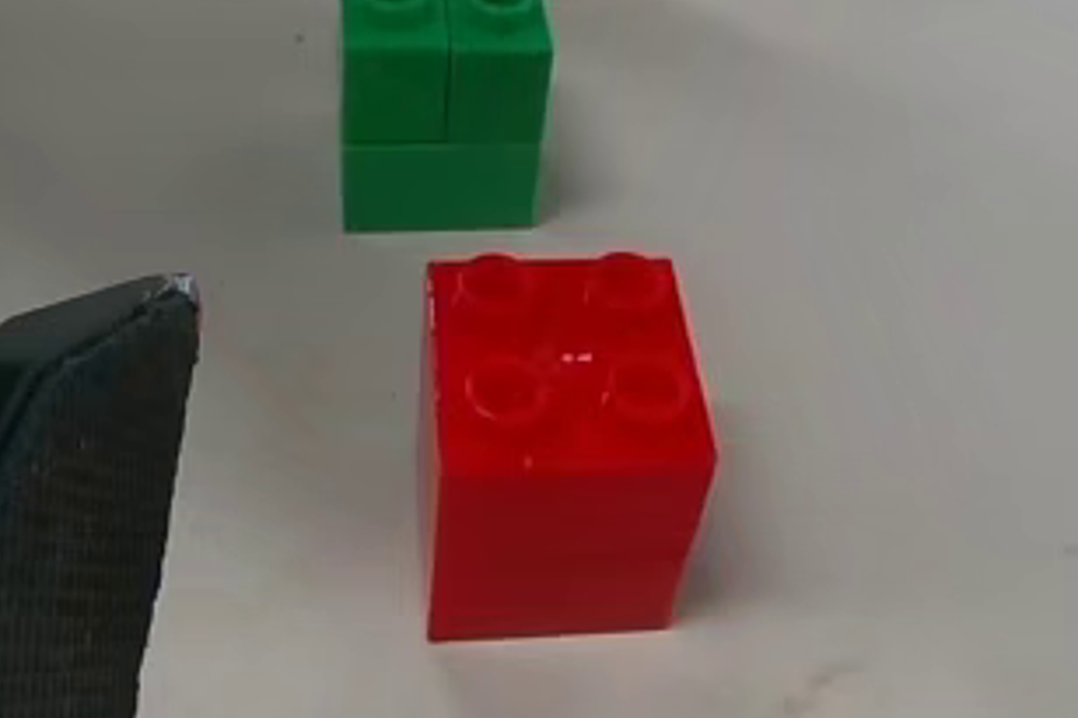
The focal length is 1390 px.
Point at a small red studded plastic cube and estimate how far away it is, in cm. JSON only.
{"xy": [565, 422], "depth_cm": 15.8}
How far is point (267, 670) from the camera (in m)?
0.168
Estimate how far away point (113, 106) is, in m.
0.239
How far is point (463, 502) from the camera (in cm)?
15.5
